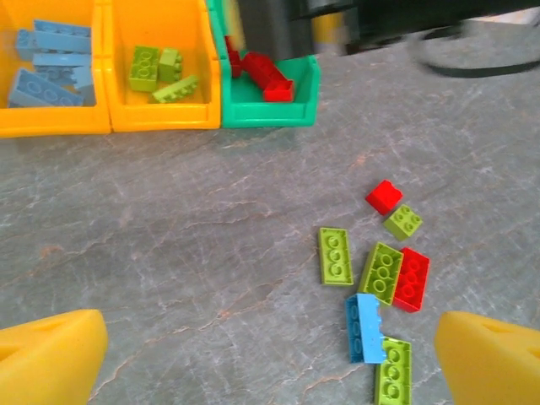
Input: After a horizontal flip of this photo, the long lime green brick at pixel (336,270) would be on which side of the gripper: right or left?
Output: left
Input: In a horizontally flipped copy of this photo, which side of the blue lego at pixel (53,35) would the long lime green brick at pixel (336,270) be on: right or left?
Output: left
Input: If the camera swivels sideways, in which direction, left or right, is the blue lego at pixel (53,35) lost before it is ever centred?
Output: right
